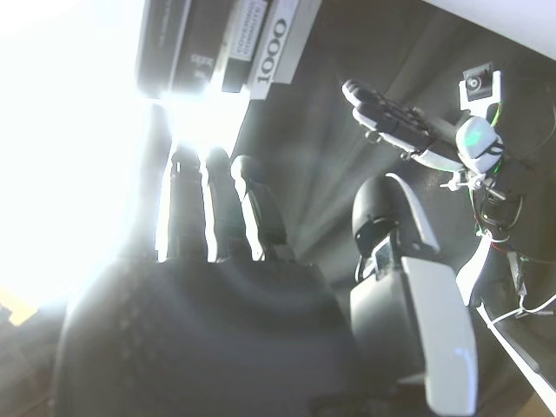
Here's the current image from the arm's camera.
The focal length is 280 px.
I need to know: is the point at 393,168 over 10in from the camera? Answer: yep
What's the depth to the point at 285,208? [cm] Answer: It's roughly 99.5cm from the lens.
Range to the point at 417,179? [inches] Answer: Somewhere near 28.8in.
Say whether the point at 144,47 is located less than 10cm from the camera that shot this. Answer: nope
